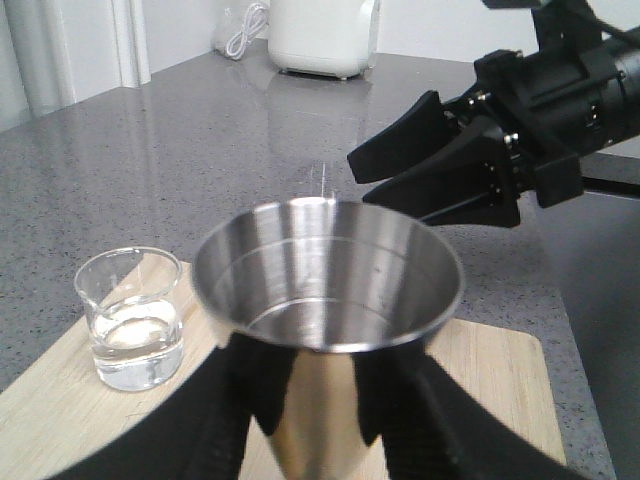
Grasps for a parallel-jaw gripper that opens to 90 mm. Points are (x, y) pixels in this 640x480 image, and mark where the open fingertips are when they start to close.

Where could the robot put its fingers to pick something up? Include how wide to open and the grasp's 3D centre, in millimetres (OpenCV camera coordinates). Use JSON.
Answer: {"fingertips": [[58, 327], [204, 302]], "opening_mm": 72, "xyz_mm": [-98, 50, 262]}

